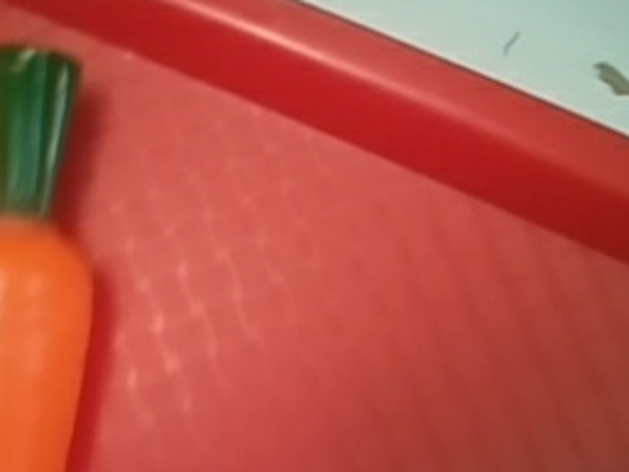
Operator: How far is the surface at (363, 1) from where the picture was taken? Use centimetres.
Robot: 18.3
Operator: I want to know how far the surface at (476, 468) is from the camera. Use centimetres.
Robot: 15.9
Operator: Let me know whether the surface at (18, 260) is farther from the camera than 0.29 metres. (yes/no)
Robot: no
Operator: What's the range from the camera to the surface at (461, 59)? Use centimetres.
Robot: 18.1
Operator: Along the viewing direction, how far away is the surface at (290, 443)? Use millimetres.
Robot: 158
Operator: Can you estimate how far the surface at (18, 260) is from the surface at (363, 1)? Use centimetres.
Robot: 9.4
